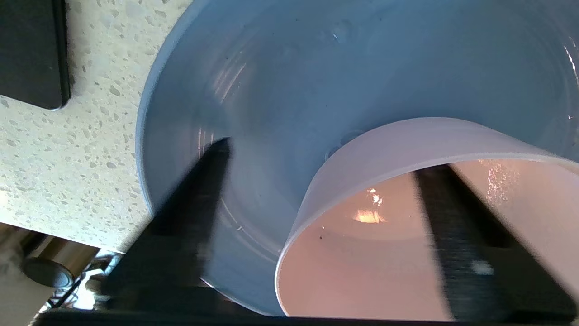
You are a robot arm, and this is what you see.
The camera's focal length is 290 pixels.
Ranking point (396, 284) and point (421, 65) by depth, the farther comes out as point (396, 284).
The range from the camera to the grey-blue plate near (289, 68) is 12 cm.
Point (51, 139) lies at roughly 15 cm from the camera.
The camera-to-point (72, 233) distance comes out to 19 cm.
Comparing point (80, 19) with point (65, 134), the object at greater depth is point (65, 134).
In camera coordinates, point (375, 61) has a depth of 12 cm.
